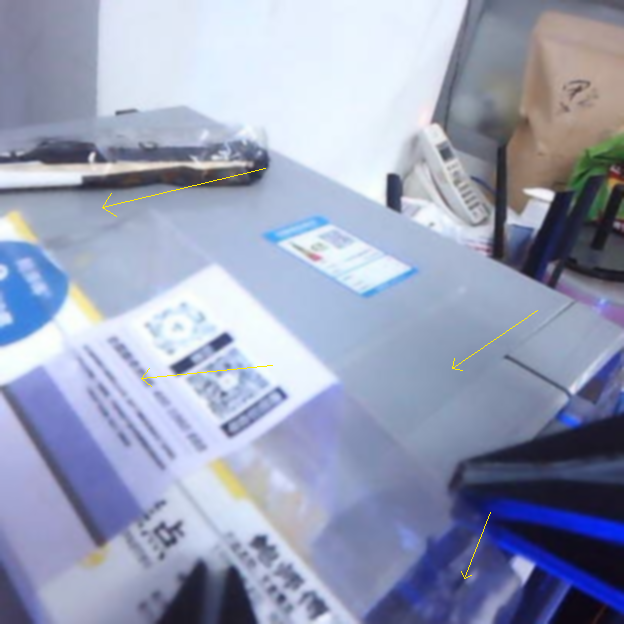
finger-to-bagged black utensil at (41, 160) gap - 29 centimetres
